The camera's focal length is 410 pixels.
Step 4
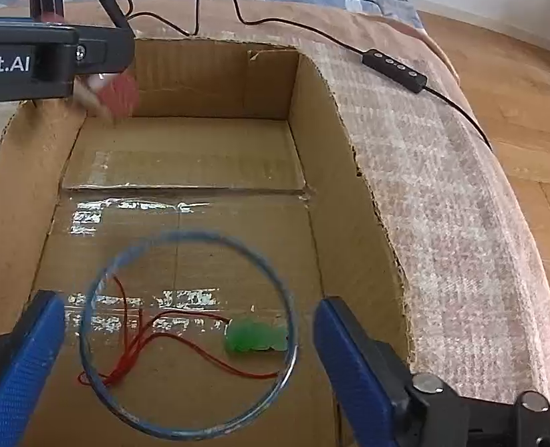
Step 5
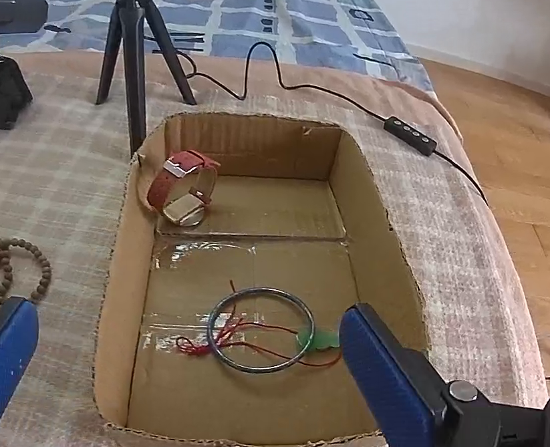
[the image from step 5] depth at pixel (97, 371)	17.4 cm
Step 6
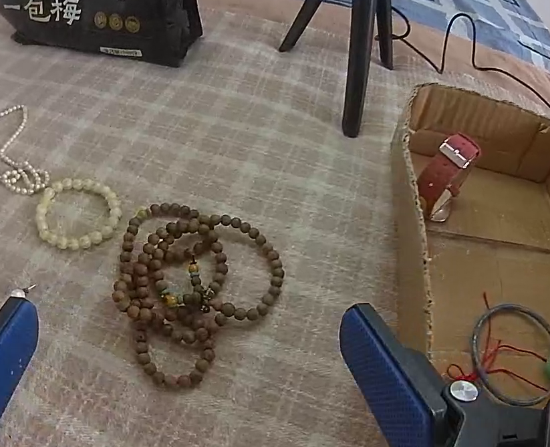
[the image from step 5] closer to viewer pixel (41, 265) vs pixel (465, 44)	pixel (41, 265)
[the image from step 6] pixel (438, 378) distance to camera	8.4 cm
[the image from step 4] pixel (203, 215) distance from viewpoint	23.6 cm
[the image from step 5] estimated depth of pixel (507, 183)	105.5 cm
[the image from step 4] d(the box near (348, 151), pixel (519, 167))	89.3 cm
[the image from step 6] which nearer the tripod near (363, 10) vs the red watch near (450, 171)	the red watch
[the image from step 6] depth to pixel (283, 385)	19.9 cm
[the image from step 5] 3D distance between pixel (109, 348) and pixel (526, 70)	206.3 cm
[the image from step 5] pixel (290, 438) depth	22.2 cm
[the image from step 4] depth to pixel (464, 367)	19.9 cm
